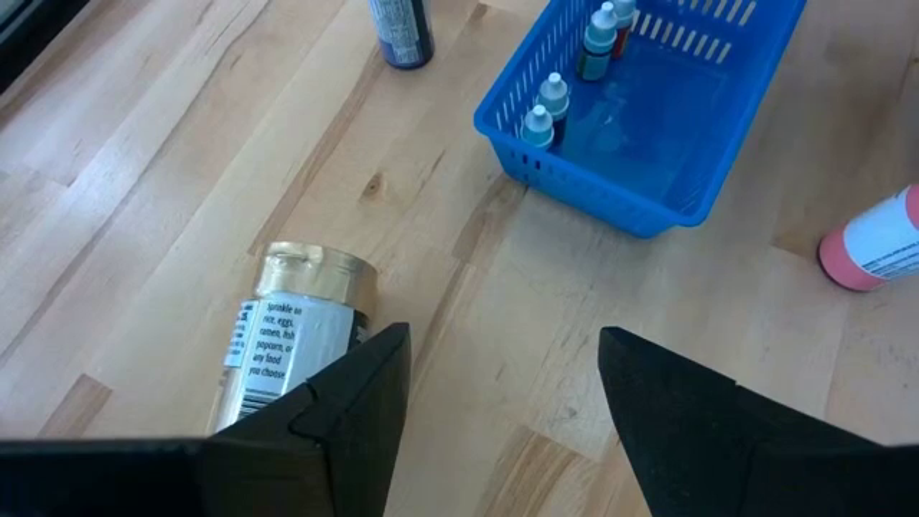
Would taping a card over the right half of the image leave the gold-lidded tin seen at (305,316) mostly uncovered?
A: yes
B: no
A
If the robot kept only the right half of the image, would the part of the gold-lidded tin seen at (305,316) still be visible?
A: no
B: yes
A
